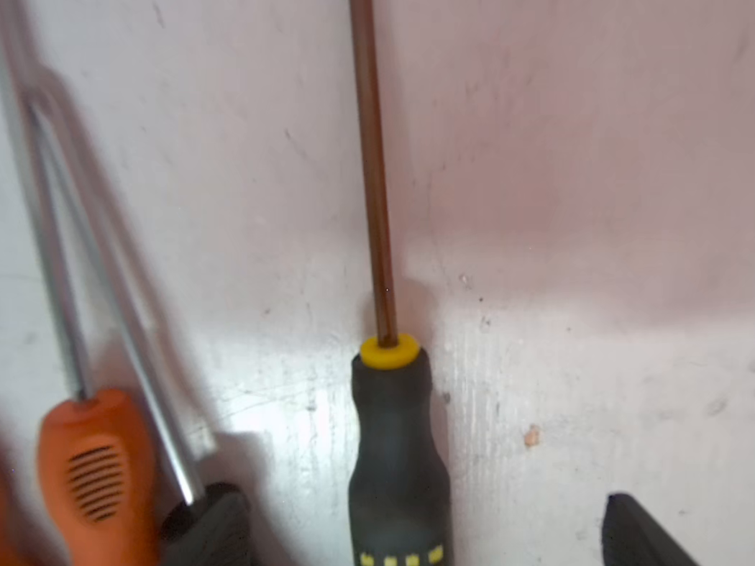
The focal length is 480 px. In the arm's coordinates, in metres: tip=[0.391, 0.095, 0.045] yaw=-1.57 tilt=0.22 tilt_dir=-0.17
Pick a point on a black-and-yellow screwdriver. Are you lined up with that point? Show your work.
Black-and-yellow screwdriver: at (396, 436)
Spot straight below the gripper: (437, 475)
Gap right in the picture ~ -0.009 m
Gap up in the picture ~ 0.009 m
Picture right, in the arm's axes = (cos(yaw), sin(yaw)) = (cos(-1.57), sin(-1.57)) = (0.001, -1.000)
Picture up, in the arm's axes = (-sin(yaw), cos(yaw)) = (1.000, 0.001)
Move = gap right * picture right + gap up * picture up = -0.009 * (0.001, -1.000) + 0.009 * (1.000, 0.001) = (0.009, 0.009) m
Goal = tip + move = (0.391, 0.095) + (0.009, 0.009) = (0.400, 0.104) m
Distance to move = sqrt(0.009**2 + 0.009**2) = 0.013 m
Lined up (within 0.02 m)? 0.013 < 0.02, so yes
